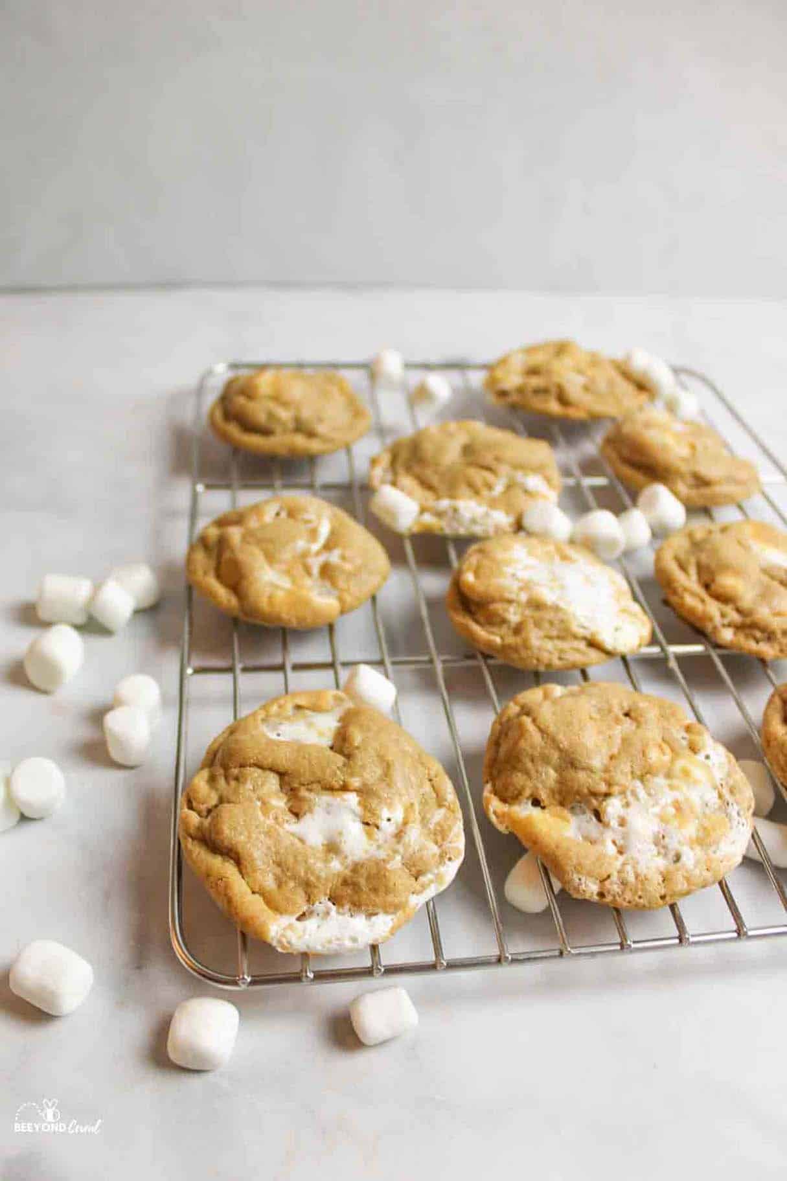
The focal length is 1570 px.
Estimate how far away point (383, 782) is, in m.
0.403
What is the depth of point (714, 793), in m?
0.411
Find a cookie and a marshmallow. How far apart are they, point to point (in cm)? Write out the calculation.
Cookie: at (319, 823), depth ≈ 39.7 cm
Marshmallow: at (51, 977), depth ≈ 37.4 cm
Gap in the image plane ≈ 7.1 cm
Depth gap = 39.7 - 37.4 = 2.3 cm
Straight-line distance = √(gap in the image plane² + depth gap²) = √(7.1² + 2.3²) = 7.5 cm
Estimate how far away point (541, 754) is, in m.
0.416
